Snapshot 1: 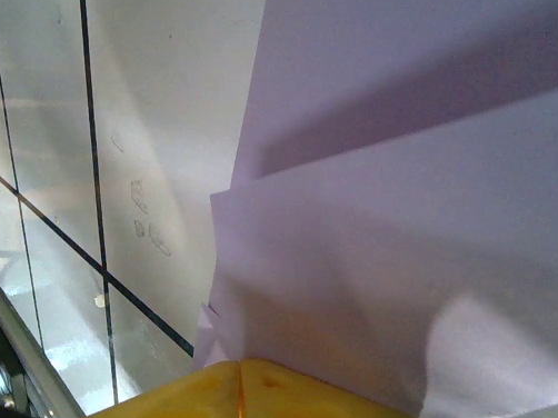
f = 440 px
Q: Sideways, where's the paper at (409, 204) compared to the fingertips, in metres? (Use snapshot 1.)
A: 0.022 m to the right
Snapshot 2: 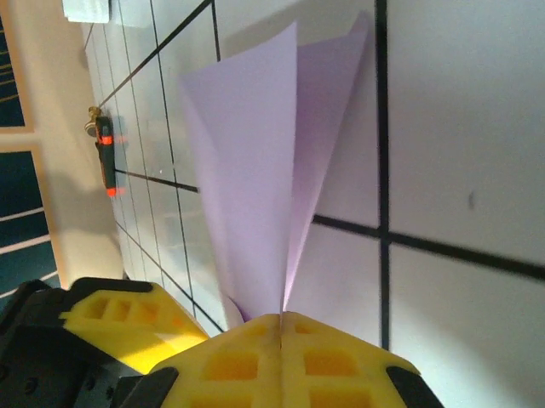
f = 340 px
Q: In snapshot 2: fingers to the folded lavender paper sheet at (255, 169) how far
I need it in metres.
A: 0.069 m
